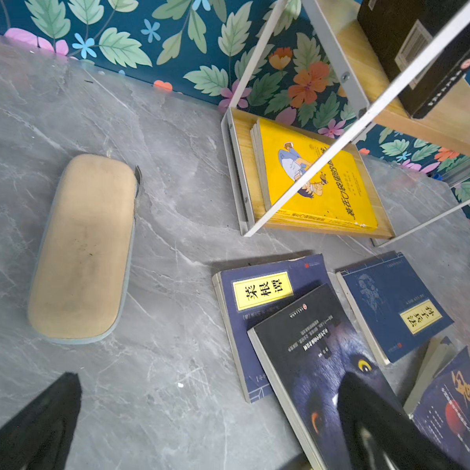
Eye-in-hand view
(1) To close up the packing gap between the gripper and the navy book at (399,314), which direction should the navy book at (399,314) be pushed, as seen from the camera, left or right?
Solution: Left.
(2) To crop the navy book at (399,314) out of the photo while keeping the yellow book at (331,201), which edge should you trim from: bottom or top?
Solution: Bottom.
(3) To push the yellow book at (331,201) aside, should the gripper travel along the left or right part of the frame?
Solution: Right.
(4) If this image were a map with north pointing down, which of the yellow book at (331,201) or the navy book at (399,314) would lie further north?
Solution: The navy book.
